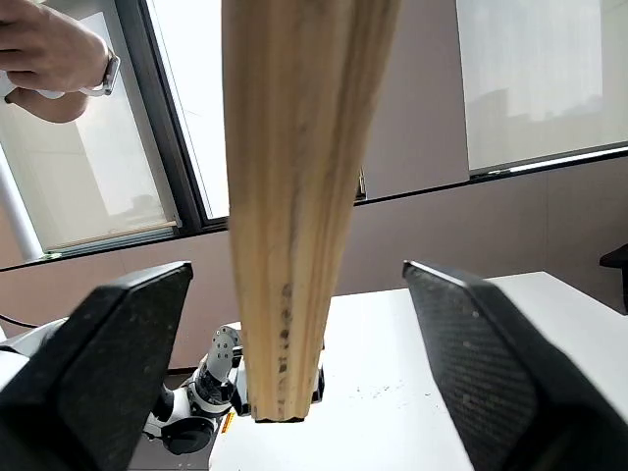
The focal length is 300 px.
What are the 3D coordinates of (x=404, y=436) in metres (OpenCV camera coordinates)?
(0.146, 0.272, 0.444)

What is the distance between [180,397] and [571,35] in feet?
6.265

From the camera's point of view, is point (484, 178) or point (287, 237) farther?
point (484, 178)

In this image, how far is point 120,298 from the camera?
66 millimetres

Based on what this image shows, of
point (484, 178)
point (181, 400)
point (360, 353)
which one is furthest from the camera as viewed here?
point (484, 178)

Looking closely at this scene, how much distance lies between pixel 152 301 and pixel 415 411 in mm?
521

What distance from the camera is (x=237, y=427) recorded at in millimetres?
528

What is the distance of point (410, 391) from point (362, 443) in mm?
133

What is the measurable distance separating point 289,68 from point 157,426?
443 mm

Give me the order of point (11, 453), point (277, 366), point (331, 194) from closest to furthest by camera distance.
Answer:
point (11, 453), point (331, 194), point (277, 366)

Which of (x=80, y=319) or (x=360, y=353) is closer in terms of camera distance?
(x=80, y=319)

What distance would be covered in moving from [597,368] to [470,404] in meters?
0.624

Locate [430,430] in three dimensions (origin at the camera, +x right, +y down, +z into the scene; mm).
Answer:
(184, 264, 444)

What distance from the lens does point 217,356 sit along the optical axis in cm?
36.1

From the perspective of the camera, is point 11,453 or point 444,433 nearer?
point 11,453

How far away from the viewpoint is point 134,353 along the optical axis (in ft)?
0.224

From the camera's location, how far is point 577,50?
1.252 metres

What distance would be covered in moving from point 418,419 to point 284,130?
1.726ft

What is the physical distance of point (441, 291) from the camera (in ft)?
0.264

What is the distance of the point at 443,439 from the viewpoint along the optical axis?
1.398 ft

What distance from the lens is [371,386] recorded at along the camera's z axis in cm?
55.7

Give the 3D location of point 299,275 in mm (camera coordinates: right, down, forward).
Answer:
(-2, 7, 92)

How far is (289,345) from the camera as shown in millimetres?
117
